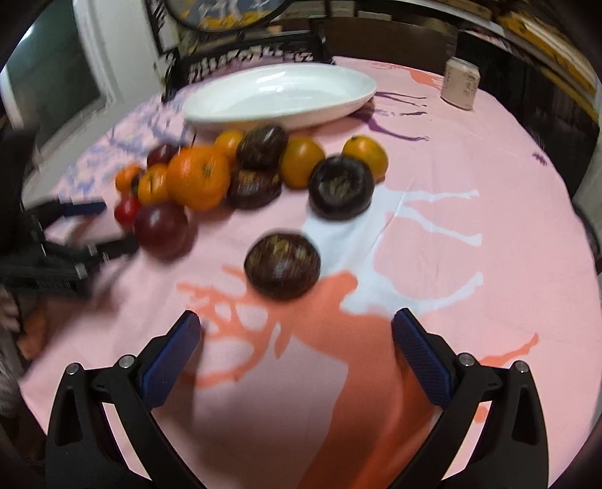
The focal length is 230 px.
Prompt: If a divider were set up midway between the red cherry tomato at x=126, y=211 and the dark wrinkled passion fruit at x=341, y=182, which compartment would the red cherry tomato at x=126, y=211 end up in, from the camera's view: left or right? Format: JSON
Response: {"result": "left"}

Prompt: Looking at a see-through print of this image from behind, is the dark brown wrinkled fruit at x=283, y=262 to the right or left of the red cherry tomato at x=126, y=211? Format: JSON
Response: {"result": "left"}

